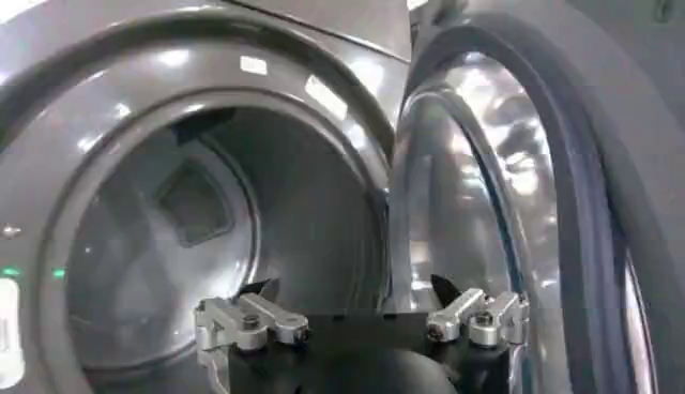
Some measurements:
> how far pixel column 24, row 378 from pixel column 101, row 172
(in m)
around 0.178 meters
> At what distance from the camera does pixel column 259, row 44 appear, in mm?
around 423 millimeters
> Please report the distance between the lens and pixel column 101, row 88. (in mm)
around 311 millimeters
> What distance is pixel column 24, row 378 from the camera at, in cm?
around 29.0 centimeters
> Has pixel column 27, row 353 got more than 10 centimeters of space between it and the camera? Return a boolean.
true
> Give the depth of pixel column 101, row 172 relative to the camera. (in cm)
around 31.9 centimeters
